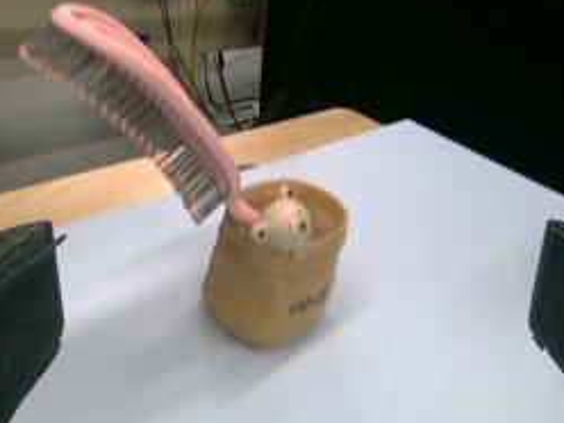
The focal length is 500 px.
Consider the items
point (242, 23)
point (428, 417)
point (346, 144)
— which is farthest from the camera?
point (242, 23)

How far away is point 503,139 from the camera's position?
1304mm

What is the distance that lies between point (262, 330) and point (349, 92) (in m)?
1.462

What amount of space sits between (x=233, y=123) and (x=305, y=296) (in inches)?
66.39

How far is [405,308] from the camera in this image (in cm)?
35.9

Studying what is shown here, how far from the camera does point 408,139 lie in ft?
1.992

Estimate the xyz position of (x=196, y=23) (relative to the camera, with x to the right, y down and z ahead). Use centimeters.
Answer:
(-28.1, -61.7, 160.2)

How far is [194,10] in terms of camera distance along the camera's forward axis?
1.567 metres

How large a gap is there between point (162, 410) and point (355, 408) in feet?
0.353

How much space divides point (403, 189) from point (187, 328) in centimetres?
28.1

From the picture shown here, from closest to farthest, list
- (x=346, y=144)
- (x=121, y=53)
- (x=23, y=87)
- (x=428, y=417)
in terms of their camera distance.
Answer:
(x=121, y=53), (x=428, y=417), (x=346, y=144), (x=23, y=87)

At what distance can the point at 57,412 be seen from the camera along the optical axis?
246 mm

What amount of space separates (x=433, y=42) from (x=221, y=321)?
50.93 inches

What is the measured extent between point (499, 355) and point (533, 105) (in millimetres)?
1057

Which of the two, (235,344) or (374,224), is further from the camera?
(374,224)

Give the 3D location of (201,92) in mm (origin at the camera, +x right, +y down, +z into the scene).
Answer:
(-297, -437, 1791)

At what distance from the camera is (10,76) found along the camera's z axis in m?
1.286

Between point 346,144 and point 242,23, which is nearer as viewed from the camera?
point 346,144

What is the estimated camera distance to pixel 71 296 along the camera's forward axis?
1.020ft

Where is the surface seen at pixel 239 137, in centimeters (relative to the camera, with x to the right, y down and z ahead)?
(-5.0, -8.7, 58.3)

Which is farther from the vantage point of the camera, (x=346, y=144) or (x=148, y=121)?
(x=346, y=144)

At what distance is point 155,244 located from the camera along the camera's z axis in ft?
1.207

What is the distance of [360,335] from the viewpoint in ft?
1.081
